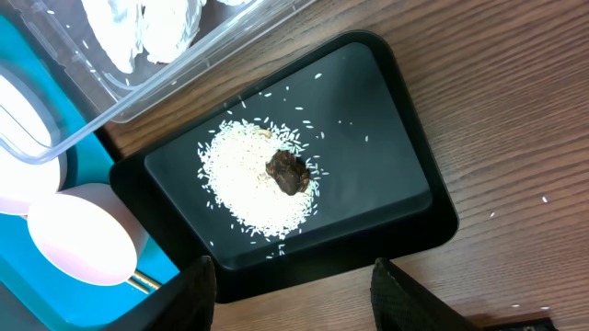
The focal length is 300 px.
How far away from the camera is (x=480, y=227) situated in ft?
0.914

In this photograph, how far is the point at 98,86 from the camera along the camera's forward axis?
274 millimetres

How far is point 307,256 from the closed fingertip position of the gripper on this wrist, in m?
0.231

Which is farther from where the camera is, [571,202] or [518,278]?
[518,278]

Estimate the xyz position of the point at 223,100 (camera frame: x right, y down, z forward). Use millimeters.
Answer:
(-61, -57, 267)

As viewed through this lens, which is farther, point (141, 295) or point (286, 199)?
point (141, 295)

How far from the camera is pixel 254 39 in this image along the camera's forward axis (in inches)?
9.44

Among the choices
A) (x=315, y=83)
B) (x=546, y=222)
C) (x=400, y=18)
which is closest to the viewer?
(x=400, y=18)

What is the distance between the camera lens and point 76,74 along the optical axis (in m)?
0.271

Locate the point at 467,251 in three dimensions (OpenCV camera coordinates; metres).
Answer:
(0.174, 0.086, 0.292)

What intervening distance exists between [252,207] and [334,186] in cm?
8.8

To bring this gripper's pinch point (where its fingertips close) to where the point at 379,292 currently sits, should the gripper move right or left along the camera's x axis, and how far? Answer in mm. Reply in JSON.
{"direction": "right", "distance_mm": 26}

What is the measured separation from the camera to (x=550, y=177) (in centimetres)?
24.8

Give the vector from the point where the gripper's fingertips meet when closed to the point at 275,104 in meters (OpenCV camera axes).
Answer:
(-0.014, -0.087, 0.163)

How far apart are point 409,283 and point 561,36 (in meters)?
0.237

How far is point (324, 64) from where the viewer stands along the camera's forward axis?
0.238m

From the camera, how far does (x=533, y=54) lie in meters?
0.212

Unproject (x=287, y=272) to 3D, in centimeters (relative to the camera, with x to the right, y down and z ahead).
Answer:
(-0.5, 11.5, 31.6)

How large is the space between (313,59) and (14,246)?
0.479 m

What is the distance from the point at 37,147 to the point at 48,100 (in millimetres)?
58

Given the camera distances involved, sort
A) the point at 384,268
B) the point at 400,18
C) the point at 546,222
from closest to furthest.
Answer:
the point at 384,268 → the point at 400,18 → the point at 546,222

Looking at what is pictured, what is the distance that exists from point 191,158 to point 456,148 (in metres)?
0.243

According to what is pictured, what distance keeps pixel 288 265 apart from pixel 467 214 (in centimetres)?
18.4

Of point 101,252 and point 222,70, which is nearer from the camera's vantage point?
point 222,70

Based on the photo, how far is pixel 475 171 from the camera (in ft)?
0.841

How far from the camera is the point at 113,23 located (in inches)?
9.18

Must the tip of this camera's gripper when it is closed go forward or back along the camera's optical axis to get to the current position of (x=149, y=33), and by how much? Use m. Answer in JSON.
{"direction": "forward", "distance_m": 0.099}
